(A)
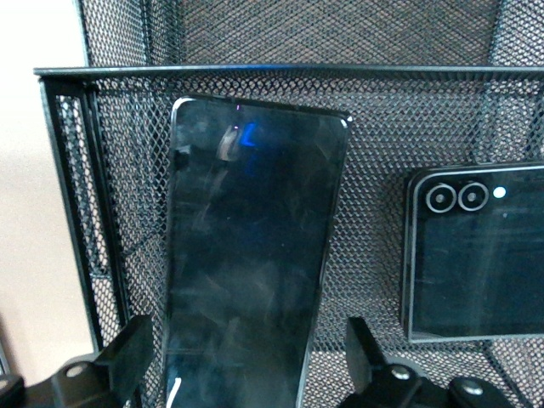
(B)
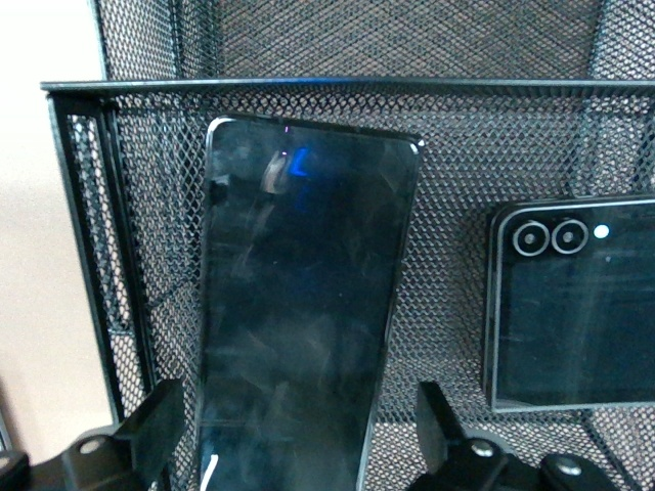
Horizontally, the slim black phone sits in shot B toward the right.
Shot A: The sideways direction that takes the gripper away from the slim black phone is left.
